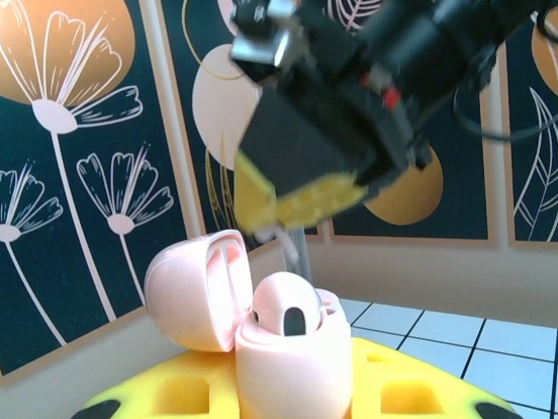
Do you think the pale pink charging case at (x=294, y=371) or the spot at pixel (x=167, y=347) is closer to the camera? the pale pink charging case at (x=294, y=371)
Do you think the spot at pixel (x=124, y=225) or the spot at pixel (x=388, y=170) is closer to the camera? the spot at pixel (x=388, y=170)
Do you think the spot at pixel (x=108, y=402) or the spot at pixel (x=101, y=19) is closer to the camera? the spot at pixel (x=108, y=402)
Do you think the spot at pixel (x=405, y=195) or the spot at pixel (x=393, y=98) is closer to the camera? the spot at pixel (x=393, y=98)
